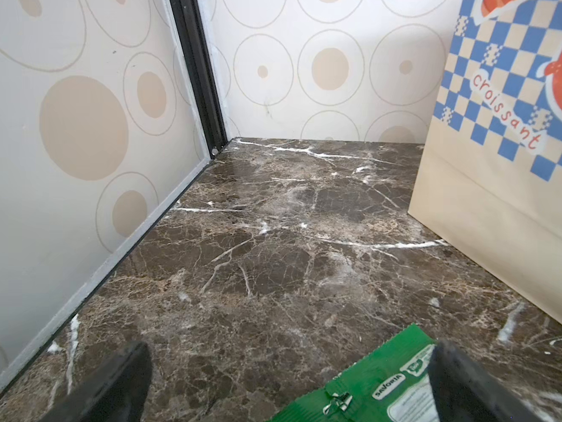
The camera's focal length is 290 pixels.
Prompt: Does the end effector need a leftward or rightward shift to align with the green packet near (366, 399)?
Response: right

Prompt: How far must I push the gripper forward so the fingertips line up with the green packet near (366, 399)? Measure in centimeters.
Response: about 3.1 cm

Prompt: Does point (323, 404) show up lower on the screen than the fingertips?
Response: yes

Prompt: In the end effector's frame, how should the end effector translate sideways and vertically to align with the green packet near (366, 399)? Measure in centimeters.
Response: right 4.2 cm; down 7.9 cm

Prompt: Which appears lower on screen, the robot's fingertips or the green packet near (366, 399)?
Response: the green packet near (366, 399)

